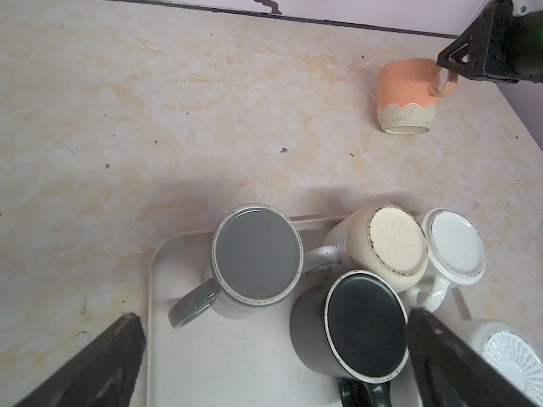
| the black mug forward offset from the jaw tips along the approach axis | 9.7 cm. |
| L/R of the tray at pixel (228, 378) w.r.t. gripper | Left. |
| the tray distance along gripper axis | 9.8 cm. |
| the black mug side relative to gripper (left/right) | Right. |
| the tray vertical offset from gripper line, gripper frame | 20.2 cm down. |
